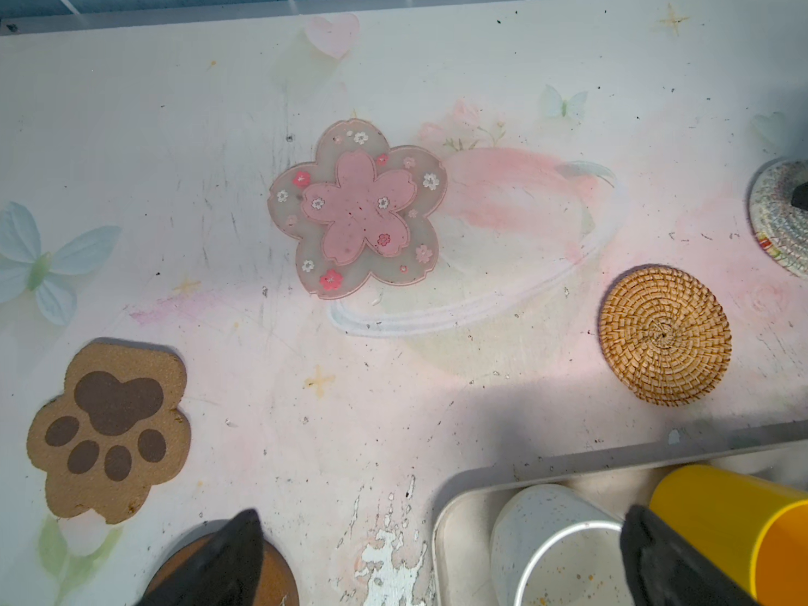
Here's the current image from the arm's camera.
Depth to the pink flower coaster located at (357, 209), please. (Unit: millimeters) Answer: 318 millimeters.
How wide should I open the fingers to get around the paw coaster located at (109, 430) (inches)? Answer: 4.8 inches or so.
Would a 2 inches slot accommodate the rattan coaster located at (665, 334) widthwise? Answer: No
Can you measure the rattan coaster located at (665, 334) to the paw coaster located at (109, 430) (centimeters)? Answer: About 44.5 centimeters.
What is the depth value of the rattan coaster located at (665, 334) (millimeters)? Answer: I'd estimate 303 millimeters.
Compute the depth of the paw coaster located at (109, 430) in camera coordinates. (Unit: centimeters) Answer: 28.0 centimeters, roughly.
